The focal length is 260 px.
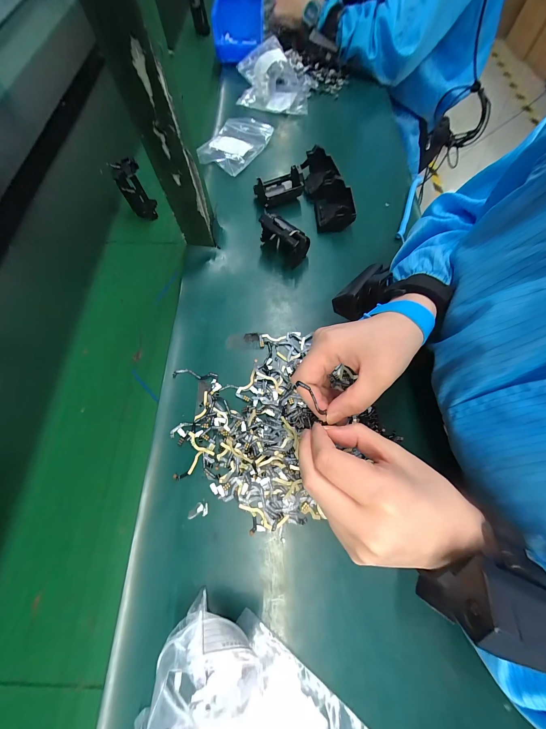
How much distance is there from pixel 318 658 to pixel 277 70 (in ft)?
2.962

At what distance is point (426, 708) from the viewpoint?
211 millimetres

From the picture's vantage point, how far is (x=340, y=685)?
0.217m

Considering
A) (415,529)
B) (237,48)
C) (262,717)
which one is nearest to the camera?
(415,529)

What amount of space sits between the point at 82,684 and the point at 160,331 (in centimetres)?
35.5

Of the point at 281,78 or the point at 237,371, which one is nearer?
the point at 237,371

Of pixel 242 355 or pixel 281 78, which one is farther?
pixel 281 78

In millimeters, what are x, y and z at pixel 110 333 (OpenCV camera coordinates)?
(-217, -41, 350)

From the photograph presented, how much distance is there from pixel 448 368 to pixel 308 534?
7.90 inches

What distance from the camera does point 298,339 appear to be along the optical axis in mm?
335

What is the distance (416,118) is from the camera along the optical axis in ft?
2.341

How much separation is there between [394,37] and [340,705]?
3.200ft

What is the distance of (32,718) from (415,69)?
1.139 meters

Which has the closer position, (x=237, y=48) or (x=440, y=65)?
(x=237, y=48)

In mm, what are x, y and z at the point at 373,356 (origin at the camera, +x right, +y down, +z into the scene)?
(76, -6, 201)

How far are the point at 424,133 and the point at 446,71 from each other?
138mm

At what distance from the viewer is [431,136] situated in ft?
2.619

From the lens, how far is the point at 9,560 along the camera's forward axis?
0.271 m

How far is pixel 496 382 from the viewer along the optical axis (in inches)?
7.68

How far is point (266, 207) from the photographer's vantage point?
42.3cm

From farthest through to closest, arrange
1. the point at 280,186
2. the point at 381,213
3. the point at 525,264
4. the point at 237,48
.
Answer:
the point at 381,213 → the point at 237,48 → the point at 280,186 → the point at 525,264

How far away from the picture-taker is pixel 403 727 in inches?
8.14

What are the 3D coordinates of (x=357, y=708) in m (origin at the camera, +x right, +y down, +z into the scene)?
(0.068, 0.277, 0.212)
